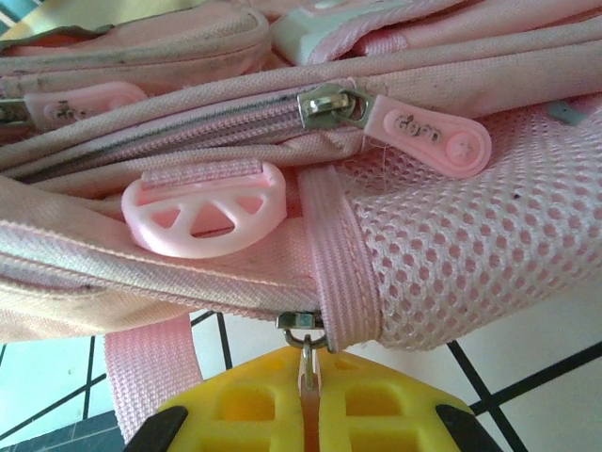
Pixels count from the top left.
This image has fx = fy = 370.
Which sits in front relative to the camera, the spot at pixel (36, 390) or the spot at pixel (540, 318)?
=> the spot at pixel (540, 318)
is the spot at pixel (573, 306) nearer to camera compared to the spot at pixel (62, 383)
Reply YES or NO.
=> YES
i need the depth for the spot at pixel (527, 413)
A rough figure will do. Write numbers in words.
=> one hundred twenty-three millimetres
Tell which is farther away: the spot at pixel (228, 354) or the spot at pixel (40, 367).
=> the spot at pixel (40, 367)
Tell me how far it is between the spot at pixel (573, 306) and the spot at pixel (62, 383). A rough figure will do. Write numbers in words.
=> two hundred eighty-five millimetres
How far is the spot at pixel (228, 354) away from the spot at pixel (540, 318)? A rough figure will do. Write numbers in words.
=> one hundred forty-two millimetres
